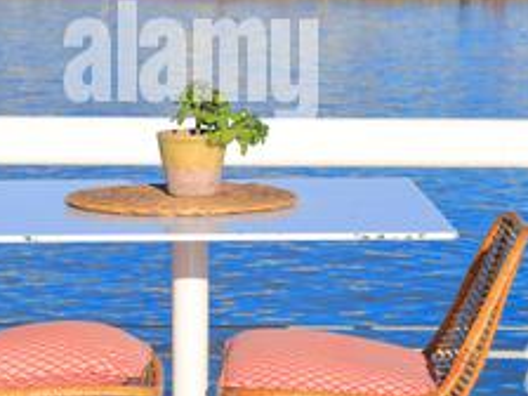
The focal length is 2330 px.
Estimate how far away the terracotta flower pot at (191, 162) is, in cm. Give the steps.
Edge pixels: (189, 129), (189, 197)
Actual size: about 13.2 cm
Size in pixels = 197 - 129 = 68 px
Depth = focal length * actual size / size in pixels = 2330 * 13.2 / 68 = 452.3 cm
